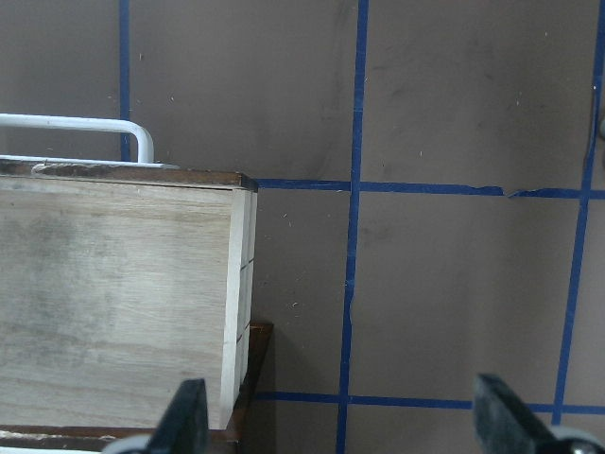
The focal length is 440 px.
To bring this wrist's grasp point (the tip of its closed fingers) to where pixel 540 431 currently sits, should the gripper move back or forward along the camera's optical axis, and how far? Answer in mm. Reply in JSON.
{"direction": "back", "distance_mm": 50}

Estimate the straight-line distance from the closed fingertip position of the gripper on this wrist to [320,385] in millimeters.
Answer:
355

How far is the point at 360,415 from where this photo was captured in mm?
498

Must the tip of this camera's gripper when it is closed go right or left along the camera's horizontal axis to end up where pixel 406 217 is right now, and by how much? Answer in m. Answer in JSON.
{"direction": "right", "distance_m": 0.097}

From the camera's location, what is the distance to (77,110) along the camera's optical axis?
46.3 centimetres

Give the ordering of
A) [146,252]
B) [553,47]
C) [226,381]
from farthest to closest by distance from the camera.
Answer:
[553,47] > [146,252] > [226,381]

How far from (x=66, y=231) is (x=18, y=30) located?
251mm

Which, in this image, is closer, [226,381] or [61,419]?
[226,381]

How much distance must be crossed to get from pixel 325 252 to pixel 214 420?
0.215 m

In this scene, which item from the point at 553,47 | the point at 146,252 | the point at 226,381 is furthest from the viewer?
the point at 553,47

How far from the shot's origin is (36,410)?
367 millimetres

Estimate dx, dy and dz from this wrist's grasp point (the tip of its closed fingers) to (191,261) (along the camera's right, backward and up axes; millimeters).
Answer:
(-103, -195, 31)

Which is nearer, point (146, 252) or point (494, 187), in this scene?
point (146, 252)

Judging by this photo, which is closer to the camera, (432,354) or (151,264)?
(151,264)

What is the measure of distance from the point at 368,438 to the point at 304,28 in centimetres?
45.2

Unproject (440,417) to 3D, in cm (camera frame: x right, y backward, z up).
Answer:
(15.4, -49.6, -21.4)

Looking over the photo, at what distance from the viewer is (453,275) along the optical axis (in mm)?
473

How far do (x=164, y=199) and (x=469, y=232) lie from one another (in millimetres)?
310

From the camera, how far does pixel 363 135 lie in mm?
456

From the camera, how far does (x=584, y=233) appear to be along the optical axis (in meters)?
0.461

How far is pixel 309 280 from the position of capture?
18.86 inches

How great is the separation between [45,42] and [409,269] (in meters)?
0.451

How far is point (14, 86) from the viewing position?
46.2 centimetres

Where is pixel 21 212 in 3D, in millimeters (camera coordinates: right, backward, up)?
(-232, -359, 13)

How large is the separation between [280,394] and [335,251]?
0.580 ft

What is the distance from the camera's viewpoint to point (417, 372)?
0.489 m

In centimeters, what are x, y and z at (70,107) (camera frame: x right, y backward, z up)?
(-24.7, -46.3, 12.8)
